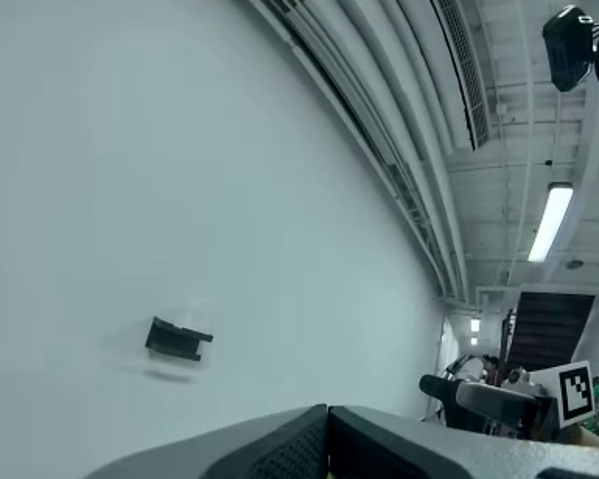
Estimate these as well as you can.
Any idea how far pixel (472, 318) is from pixel (441, 276) in metres? Roughly is fine. 2.2 m
Any idea how far pixel (330, 206) is from pixel (269, 332) in metres? Roughly is fine. 0.8 m
Any idea how far pixel (529, 210) is from pixel (357, 377) in metres? Roughly is fine. 2.3 m
